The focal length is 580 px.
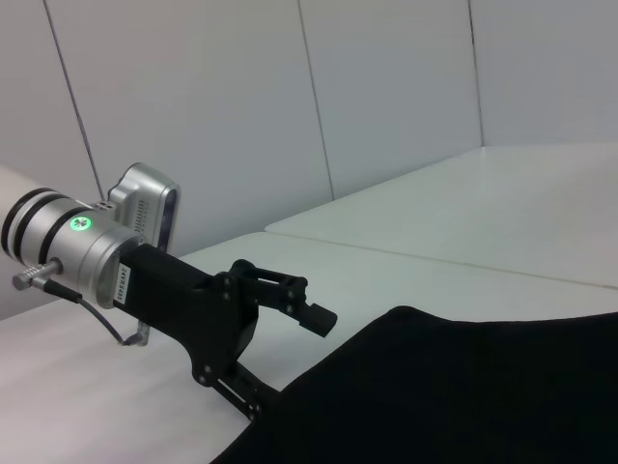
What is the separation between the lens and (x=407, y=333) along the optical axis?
0.487 metres

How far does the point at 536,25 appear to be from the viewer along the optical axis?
108.9cm

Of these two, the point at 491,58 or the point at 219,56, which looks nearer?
the point at 219,56

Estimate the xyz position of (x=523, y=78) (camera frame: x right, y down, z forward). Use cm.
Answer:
(40.6, -30.1, 114.7)

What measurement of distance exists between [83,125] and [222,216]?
253mm

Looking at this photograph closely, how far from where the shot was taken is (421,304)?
540mm

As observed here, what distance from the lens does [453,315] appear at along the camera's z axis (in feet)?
1.653

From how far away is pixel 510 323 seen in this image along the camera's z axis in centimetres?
47.1

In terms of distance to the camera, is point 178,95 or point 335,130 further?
point 335,130

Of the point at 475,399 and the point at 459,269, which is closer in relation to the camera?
the point at 475,399

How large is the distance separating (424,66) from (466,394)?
2.941ft

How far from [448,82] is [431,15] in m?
0.135

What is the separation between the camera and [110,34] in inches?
32.78

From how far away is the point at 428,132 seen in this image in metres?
1.191

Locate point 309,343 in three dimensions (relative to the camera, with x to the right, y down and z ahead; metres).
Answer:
(-0.005, 0.095, 0.504)

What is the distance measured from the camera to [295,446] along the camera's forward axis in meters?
0.364

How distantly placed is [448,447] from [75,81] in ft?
2.332
